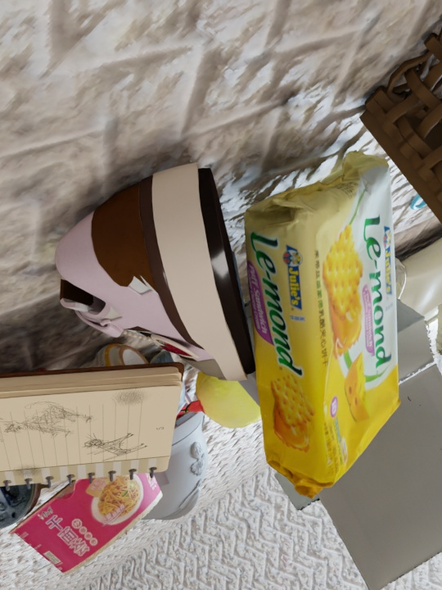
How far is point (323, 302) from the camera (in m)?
0.55
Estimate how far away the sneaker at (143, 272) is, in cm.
56.3
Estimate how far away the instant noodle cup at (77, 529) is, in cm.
83.3
